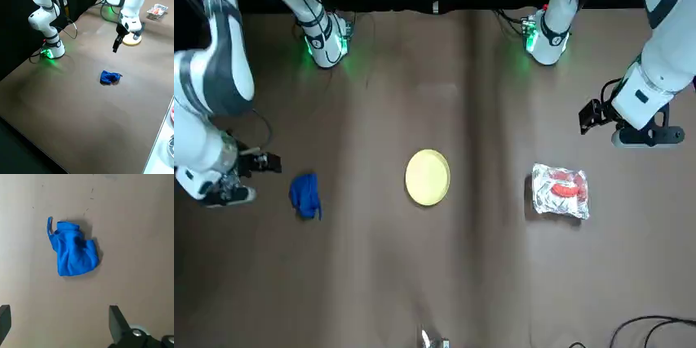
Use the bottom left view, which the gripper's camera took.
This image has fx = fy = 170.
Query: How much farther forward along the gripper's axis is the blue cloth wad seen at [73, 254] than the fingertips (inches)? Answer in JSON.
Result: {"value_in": 9.8}
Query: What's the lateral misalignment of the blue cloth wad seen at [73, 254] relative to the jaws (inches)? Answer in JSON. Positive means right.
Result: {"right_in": 0.6}
